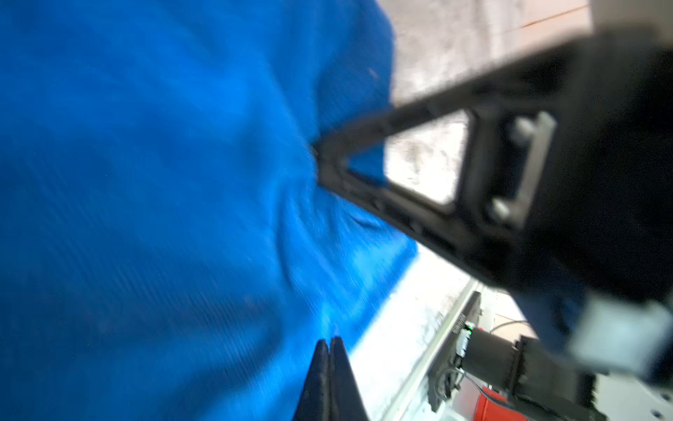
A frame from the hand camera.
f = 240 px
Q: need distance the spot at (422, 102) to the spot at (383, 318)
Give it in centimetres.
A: About 16.3 centimetres
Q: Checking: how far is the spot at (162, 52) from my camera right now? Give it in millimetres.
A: About 61 millimetres
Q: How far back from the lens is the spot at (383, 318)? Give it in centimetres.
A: About 19.1 centimetres
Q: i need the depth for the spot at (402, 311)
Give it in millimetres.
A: About 216 millimetres
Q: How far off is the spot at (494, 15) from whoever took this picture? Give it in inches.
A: About 11.5 inches
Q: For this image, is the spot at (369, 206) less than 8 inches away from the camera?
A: Yes
